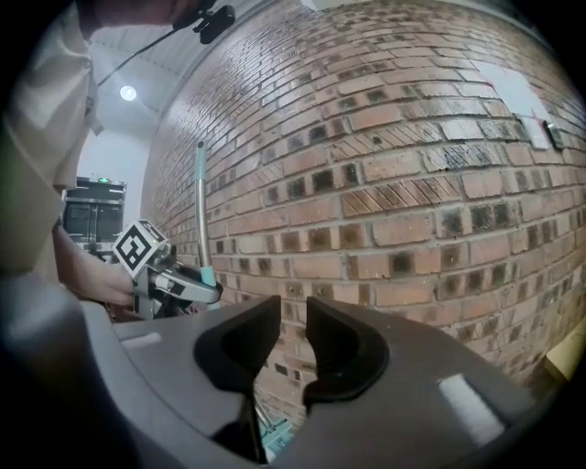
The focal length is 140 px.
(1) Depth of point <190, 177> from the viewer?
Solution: ~24.8 inches
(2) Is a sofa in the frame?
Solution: no
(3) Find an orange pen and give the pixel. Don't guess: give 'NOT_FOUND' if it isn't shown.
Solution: NOT_FOUND
